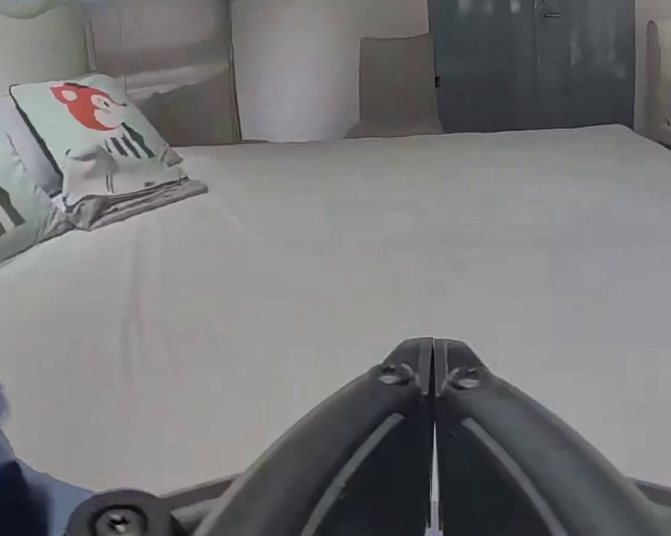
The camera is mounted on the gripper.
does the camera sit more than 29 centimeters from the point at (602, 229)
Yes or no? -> Yes.
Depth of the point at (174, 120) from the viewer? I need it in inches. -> 90.6 inches.
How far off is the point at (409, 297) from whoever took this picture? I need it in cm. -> 54.5 centimeters.
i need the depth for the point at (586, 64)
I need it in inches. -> 94.8 inches.
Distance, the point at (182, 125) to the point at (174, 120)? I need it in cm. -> 8.2 centimeters.
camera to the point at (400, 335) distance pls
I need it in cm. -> 48.2 centimeters.
